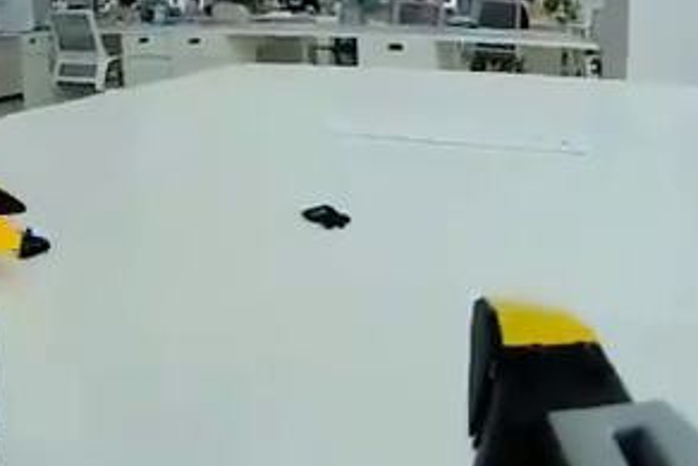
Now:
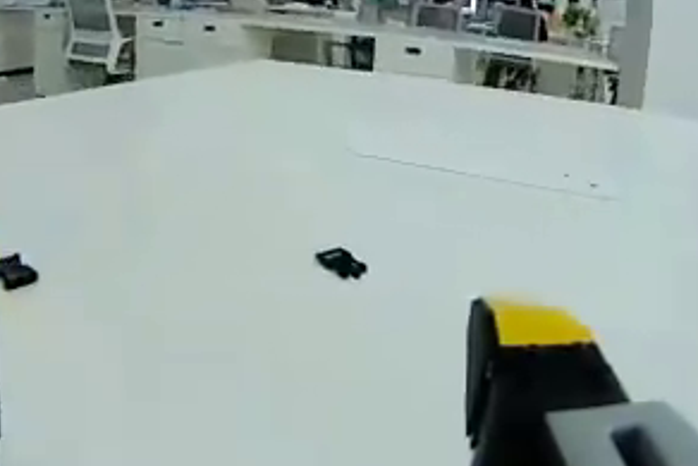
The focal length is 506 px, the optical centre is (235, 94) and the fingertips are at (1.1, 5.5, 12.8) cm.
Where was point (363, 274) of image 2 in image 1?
[347, 224]
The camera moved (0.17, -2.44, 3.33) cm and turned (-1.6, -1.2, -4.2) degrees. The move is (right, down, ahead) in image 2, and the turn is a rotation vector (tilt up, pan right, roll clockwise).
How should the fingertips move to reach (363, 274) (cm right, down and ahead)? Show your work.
Same point in image 1: (347, 224)
Lens distortion: too large to triangulate
Depth ≈ 28.0 cm
Right of the camera ≈ 7.6 cm
Down from the camera ≈ 10.7 cm
From the fingertips = (right, down, depth) − fingertips = (7.6, 10.7, 28.0) − (1.1, 5.5, 12.8) = (6.5, 5.2, 15.2) cm
Between the fingers? no
